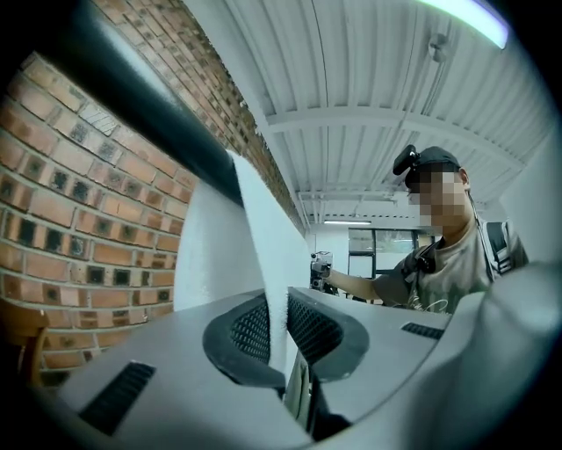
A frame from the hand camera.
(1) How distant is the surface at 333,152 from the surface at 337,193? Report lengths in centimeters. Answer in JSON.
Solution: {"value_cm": 88.7}
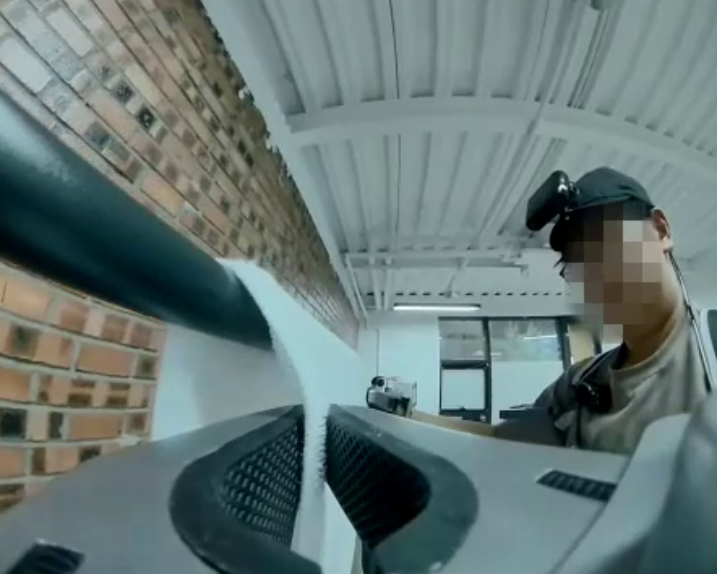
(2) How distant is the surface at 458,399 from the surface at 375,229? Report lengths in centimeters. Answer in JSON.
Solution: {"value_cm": 321.4}
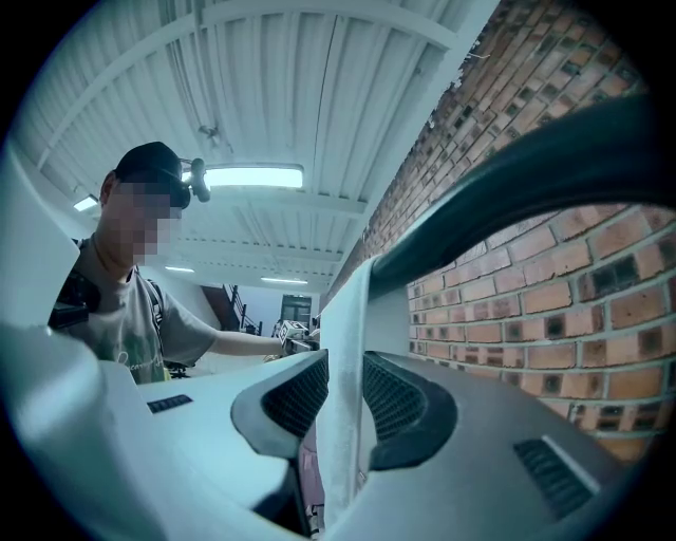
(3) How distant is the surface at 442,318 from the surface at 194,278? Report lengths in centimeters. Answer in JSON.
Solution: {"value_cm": 635.2}
